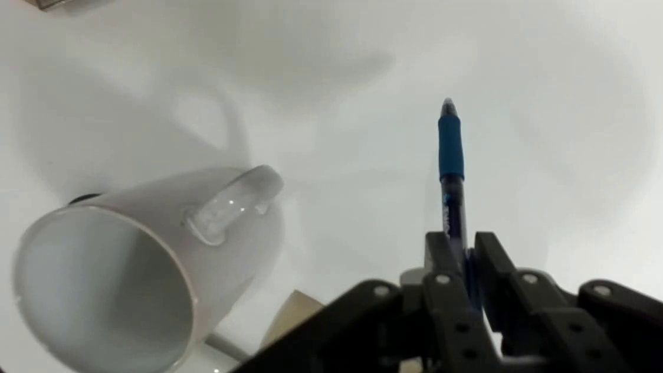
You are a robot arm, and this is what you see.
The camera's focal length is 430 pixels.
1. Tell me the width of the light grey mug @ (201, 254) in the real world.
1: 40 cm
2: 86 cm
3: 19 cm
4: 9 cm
4
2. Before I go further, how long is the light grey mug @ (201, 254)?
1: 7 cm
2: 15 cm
2
